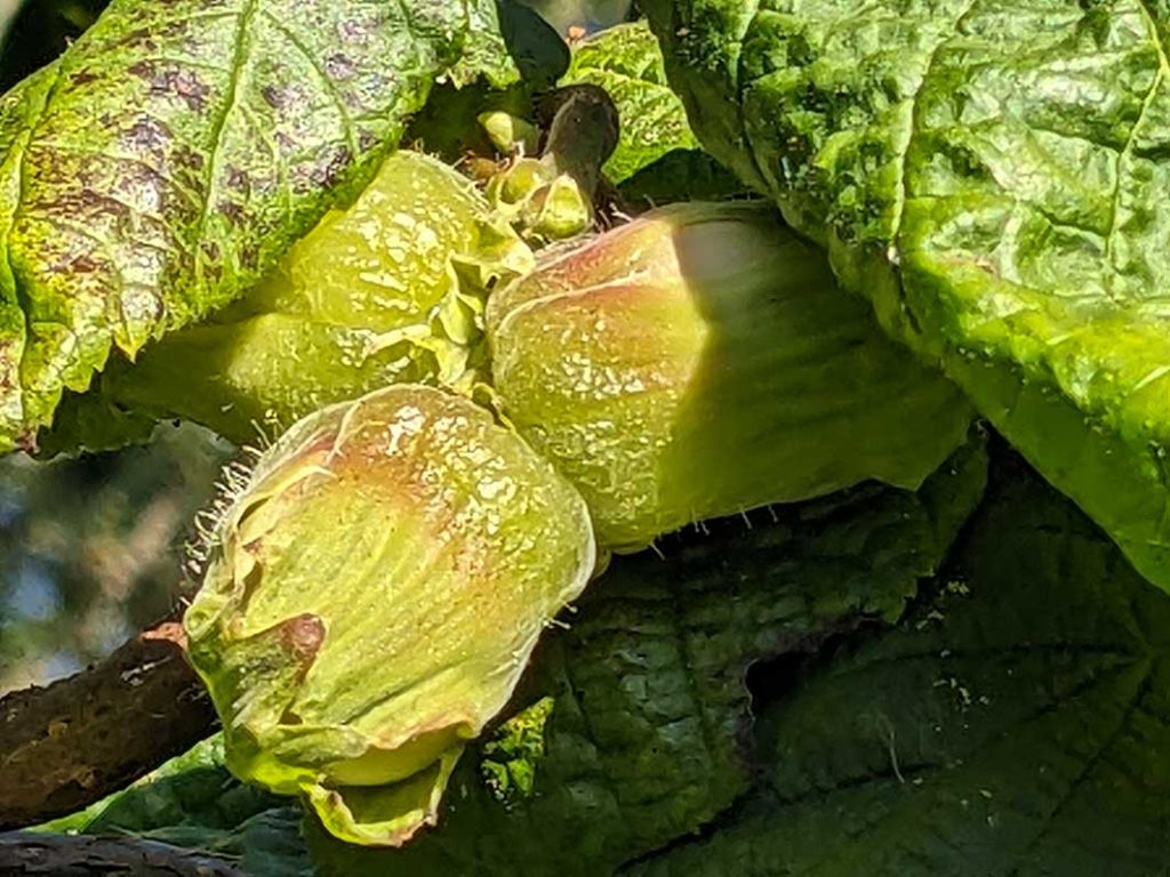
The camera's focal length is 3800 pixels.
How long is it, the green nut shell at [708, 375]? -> 0.036 m
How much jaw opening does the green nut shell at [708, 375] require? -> 0.024 m
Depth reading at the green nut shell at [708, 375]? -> 0.280 m
